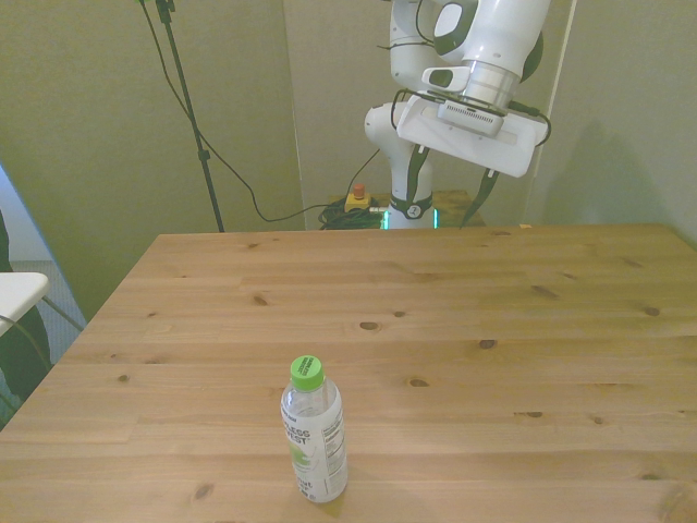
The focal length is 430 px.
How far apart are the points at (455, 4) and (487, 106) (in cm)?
15.3
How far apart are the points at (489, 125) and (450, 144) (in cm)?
5.8
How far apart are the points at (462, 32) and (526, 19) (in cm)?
8.6
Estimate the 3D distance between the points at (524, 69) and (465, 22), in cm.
13.6
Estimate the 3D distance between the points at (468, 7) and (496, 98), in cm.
13.4
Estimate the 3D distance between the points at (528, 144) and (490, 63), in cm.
12.0
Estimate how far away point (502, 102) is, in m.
0.576
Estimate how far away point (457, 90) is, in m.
0.579
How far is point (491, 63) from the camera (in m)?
0.555
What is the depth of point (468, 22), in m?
0.584
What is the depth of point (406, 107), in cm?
61.9
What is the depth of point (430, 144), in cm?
62.6
